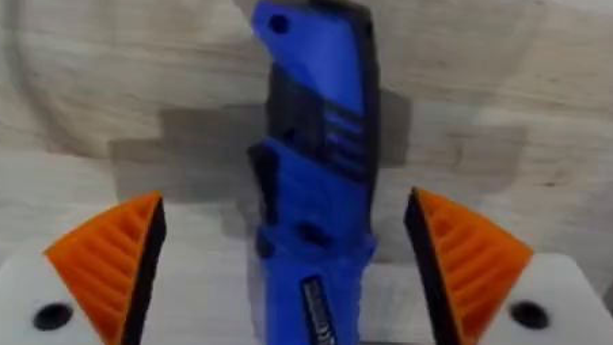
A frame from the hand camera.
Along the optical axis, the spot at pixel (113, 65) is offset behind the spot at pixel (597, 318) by 4 inches.
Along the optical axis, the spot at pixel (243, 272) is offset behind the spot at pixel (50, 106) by 2 inches.
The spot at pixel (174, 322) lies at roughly 11 inches from the camera.
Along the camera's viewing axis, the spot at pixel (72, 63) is 8 inches out.
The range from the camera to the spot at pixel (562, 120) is 10 inches.
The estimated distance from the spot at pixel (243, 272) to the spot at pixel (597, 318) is 7 inches.
